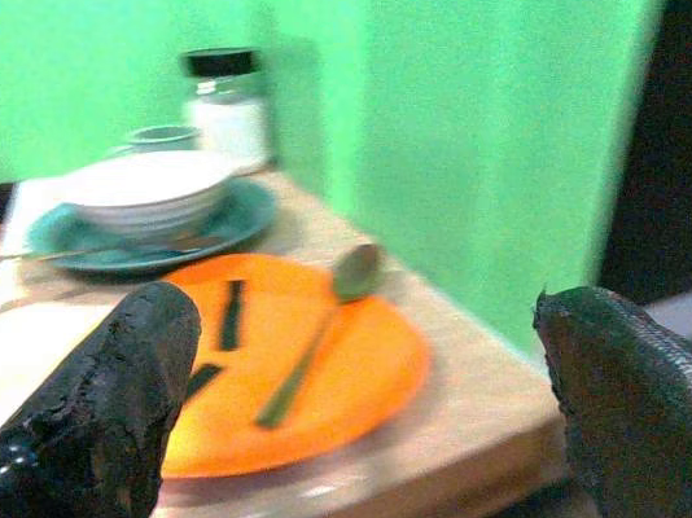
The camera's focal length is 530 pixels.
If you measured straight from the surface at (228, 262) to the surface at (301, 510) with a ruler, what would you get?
roughly 9.1 in

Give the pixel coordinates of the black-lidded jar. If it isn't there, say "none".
(228, 104)

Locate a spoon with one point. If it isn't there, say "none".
(357, 273)

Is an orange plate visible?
yes

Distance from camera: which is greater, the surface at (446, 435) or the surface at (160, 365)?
the surface at (446, 435)

